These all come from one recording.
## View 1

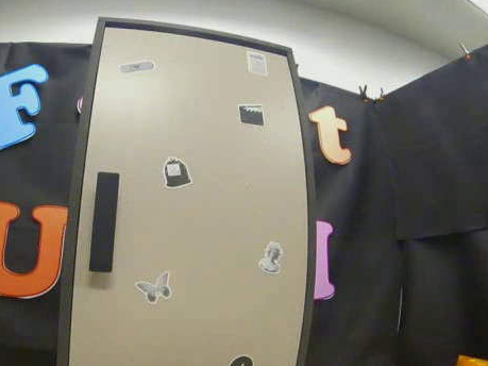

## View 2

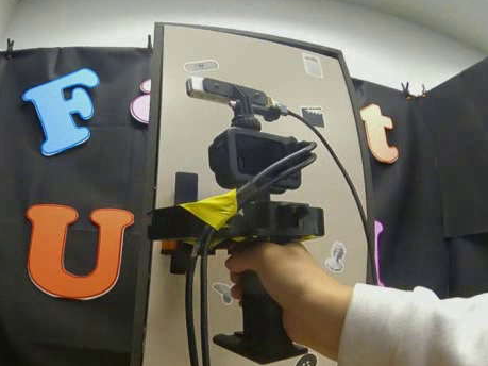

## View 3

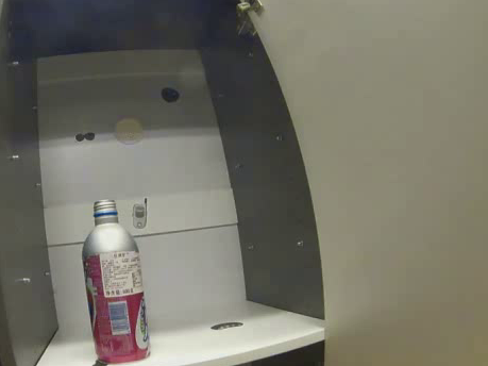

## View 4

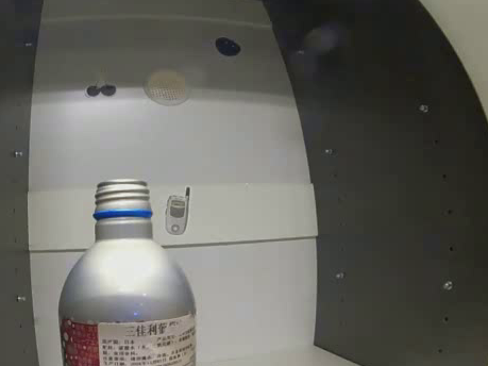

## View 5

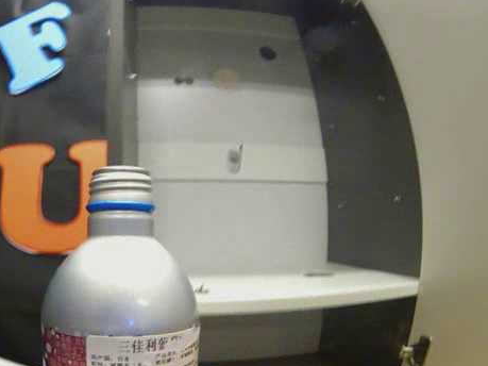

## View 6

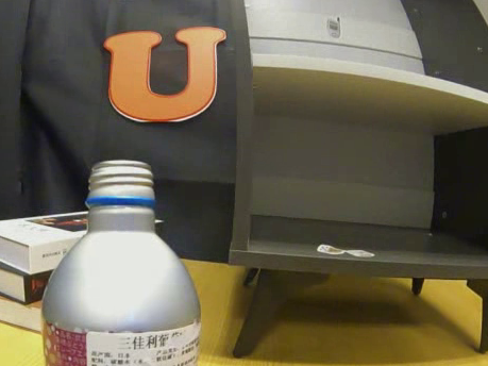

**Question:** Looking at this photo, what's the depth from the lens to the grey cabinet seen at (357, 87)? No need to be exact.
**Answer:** 33 centimeters

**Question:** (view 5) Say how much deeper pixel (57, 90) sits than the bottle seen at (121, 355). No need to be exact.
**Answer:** 66 centimeters

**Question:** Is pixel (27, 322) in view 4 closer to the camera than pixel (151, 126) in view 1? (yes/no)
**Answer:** yes

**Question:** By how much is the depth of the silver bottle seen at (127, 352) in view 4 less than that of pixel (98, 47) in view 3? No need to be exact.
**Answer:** 48 centimeters

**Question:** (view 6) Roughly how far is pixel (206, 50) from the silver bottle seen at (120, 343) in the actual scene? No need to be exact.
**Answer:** 76 centimeters

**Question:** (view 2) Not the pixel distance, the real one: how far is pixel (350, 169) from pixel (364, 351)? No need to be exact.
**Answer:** 41 centimeters

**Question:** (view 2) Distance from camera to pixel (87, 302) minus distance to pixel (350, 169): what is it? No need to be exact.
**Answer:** 15 centimeters

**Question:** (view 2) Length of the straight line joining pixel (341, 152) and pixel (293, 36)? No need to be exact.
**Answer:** 126 centimeters

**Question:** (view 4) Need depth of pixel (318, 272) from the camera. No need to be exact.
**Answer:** 40 centimeters

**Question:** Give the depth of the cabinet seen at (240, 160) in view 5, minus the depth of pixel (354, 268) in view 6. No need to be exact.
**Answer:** 27 centimeters

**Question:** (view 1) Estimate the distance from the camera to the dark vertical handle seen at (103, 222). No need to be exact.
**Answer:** 41 centimeters

